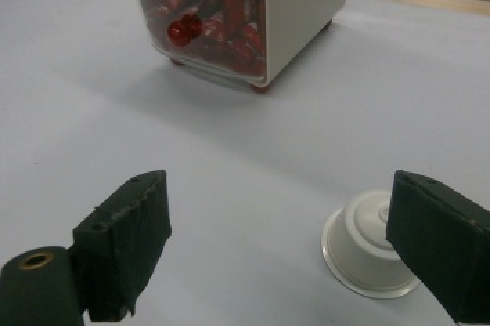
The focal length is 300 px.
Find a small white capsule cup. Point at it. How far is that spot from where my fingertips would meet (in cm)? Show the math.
Where the fingertips would meet: pixel (273, 183), depth ≈ 11.2 cm
Small white capsule cup: pixel (366, 252), depth ≈ 13.5 cm
Ahead = object depth - fingertip depth = 13.5 - 11.2 = 2.3 cm
Right of the fingertips ≈ 4.3 cm
Down from the fingertips ≈ 3.2 cm
Distance = √(ahead² + right² + down²) = √(2.3² + 4.3² + 3.2²) = 5.8 cm
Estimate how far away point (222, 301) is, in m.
0.152
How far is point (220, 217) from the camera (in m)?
0.182
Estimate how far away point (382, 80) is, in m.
0.256
